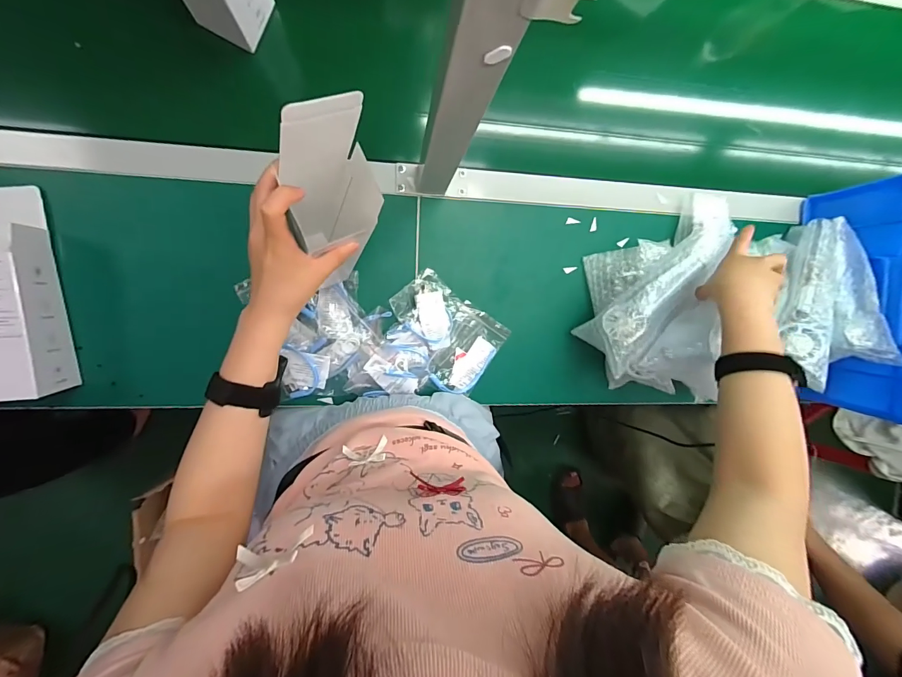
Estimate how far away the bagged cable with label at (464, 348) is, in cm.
56.6
